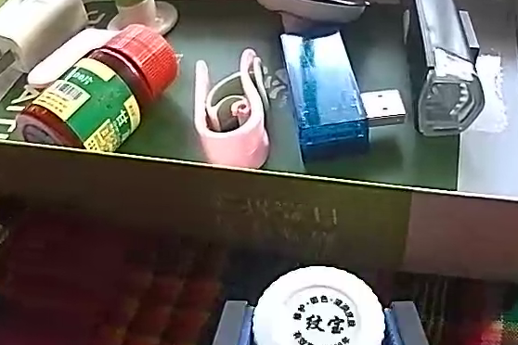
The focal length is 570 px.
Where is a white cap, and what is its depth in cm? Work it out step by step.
Location: (318, 322)
Edges: (253, 337), (382, 337)
Span in the image = 382 − 253 = 129 px
True span ≈ 2.6 cm
Depth = focal length × true span ÷ span in the image = 570 × 2.6 ÷ 129 = 11.5 cm
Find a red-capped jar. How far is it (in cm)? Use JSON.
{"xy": [92, 108], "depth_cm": 16.8}
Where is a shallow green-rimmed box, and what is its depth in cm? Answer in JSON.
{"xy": [504, 212], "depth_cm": 12.6}
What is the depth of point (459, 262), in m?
0.143
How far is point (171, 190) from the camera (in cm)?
14.5
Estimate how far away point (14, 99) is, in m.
0.220
